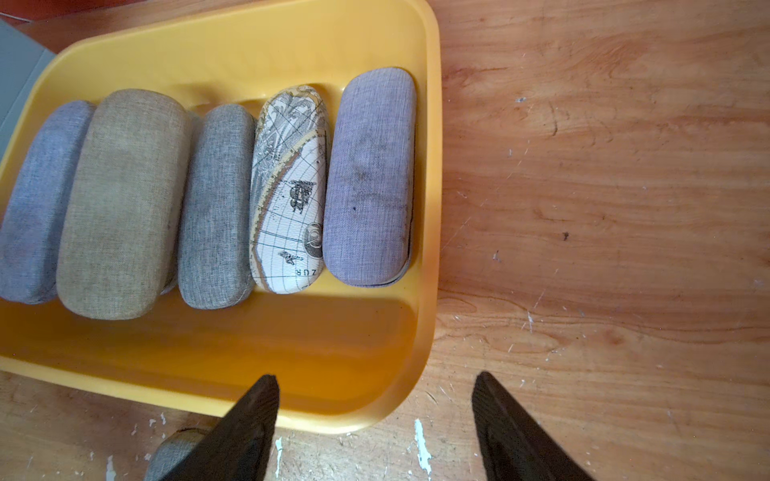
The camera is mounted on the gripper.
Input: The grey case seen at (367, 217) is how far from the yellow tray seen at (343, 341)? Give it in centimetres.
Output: 8.9 cm
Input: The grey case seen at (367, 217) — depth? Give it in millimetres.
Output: 177 mm
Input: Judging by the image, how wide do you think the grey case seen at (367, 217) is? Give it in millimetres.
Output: 60 mm
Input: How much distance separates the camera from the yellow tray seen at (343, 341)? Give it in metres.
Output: 0.200 m
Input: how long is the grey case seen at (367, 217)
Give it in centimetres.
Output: 15.3 cm
